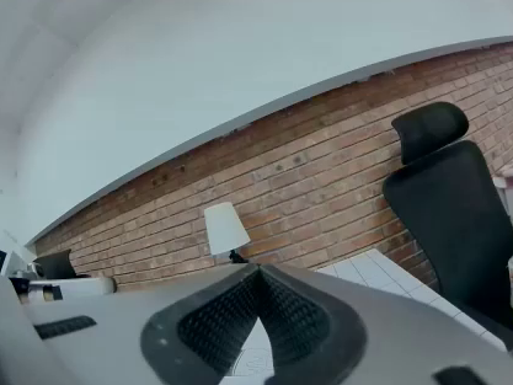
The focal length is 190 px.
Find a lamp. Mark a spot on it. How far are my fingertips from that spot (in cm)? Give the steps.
Where the fingertips would meet: at (246, 262), depth ≈ 10.7 cm
Lamp: at (226, 235), depth ≈ 65.1 cm
Forward = object depth − fingertip depth = 65.1 − 10.7 = 54.4 cm
Right of the fingertips ≈ -10.7 cm
Down from the fingertips ≈ 16.6 cm
Total distance = √(forward² + right² + down²) = √(54.4² + (-10.7)² + 16.6²) = 57.9 cm
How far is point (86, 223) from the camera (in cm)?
106.6
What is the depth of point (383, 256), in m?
0.543
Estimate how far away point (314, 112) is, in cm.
79.0
